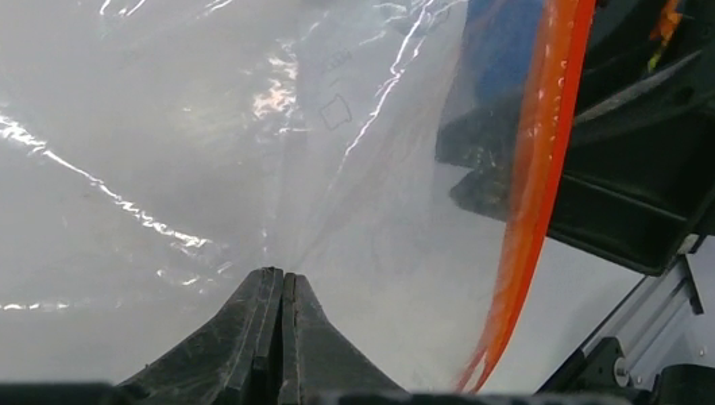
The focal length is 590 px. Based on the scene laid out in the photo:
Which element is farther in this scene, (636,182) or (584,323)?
(584,323)

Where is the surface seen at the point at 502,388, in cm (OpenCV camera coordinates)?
(12.4, 16.1, 51.4)

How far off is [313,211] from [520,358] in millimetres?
297

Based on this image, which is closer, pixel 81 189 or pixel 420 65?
pixel 81 189

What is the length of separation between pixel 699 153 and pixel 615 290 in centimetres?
48.1

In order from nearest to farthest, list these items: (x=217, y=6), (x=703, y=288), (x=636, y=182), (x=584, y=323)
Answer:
(x=636, y=182) → (x=217, y=6) → (x=584, y=323) → (x=703, y=288)

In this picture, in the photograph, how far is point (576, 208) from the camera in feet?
0.773

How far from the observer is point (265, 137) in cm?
32.4

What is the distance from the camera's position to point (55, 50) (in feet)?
0.935

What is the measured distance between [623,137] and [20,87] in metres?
0.270

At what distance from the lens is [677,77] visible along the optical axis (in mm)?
220

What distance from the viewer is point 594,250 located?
9.30 inches

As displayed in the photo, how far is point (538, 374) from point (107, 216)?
41.8cm

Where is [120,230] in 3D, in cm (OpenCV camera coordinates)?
(-12.5, 1.5, 29.7)

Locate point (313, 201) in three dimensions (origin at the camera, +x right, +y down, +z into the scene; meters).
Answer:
(-0.026, 0.000, 0.330)

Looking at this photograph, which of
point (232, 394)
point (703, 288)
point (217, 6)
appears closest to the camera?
point (232, 394)

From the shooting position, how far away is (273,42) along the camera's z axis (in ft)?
1.099

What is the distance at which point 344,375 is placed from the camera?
8.2 cm

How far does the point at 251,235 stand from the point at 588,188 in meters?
0.174

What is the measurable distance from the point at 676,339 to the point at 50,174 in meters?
0.729

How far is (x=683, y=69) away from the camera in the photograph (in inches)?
8.68

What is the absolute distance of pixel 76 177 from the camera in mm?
287

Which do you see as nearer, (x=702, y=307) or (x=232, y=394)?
(x=232, y=394)
